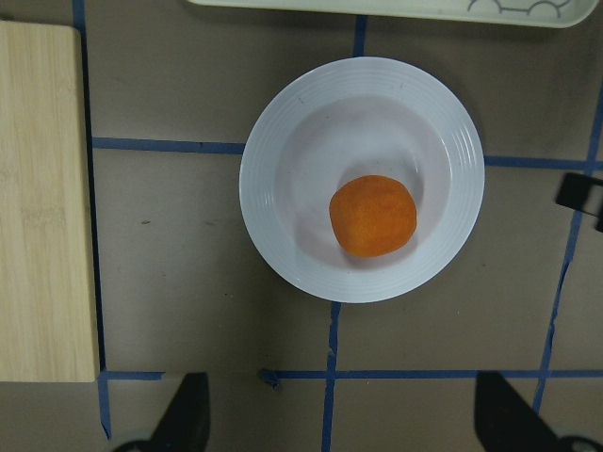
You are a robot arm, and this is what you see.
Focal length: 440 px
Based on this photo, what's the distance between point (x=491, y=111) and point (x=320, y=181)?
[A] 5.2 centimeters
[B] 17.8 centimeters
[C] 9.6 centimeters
[B] 17.8 centimeters
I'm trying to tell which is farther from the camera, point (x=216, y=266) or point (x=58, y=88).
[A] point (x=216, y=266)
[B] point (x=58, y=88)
[A] point (x=216, y=266)
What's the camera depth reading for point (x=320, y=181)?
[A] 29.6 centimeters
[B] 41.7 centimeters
[B] 41.7 centimeters
